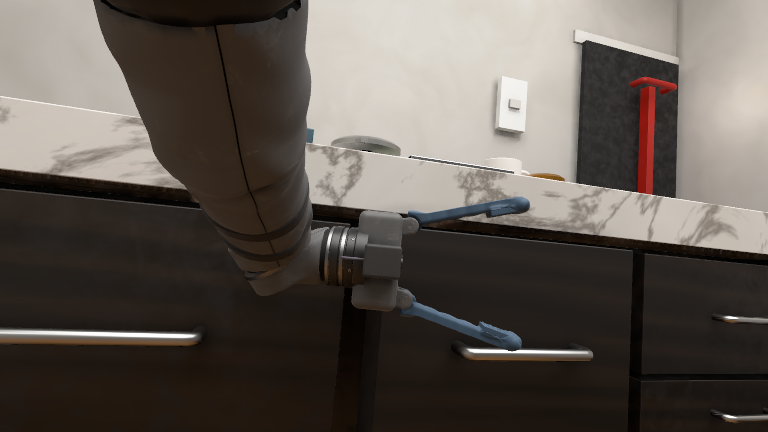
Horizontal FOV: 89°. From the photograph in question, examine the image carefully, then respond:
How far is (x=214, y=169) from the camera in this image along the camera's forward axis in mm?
186

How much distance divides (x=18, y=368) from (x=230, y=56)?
489mm

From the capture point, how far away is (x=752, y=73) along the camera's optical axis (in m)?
2.250

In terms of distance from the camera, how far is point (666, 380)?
0.666m

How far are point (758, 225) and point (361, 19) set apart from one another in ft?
6.309

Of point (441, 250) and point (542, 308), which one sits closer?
point (441, 250)

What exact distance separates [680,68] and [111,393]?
3430mm

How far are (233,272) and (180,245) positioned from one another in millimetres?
69

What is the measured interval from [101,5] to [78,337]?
0.394 meters

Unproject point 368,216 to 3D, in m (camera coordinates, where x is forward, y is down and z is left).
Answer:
(0.399, 0.001, 0.016)

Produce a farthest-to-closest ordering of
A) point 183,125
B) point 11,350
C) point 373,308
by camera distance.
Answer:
1. point 11,350
2. point 373,308
3. point 183,125

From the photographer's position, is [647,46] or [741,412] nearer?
[741,412]

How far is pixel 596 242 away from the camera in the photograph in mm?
802

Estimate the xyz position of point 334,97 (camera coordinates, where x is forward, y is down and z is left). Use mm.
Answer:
(2042, -614, 257)

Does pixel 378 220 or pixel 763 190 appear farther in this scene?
pixel 763 190

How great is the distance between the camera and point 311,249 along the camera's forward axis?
0.392 metres

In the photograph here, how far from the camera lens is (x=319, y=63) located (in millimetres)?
2031

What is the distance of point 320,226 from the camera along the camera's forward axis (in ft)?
1.699

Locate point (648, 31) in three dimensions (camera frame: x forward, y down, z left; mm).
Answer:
(2654, -1244, -1783)

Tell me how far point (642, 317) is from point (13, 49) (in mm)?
2418

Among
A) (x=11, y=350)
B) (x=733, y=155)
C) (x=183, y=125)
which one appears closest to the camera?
(x=183, y=125)

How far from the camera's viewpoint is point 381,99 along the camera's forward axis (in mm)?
2111

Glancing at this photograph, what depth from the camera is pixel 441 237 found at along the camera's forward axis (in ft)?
1.689
